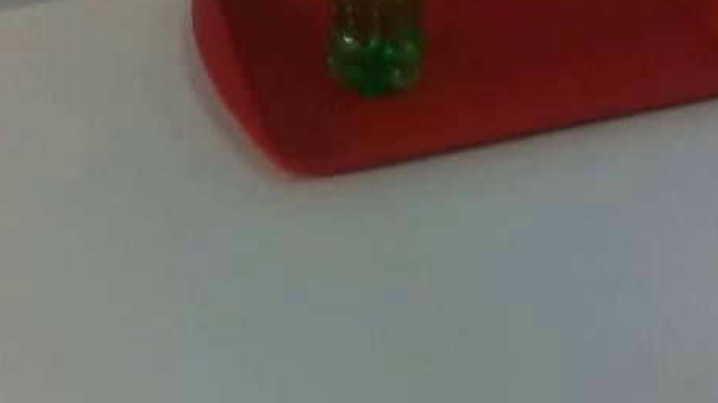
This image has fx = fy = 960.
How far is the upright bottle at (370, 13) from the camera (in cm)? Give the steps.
Physical span ≈ 5.7 cm
Edges: (329, 13), (421, 13)
Apparent span = 421 - 329 = 92 px
Distance = focal length × physical span / apparent span = 960 × 5.7 / 92 = 59.5 cm
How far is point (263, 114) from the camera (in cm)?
59.6
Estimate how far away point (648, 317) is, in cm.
50.9
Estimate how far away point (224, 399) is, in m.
0.481
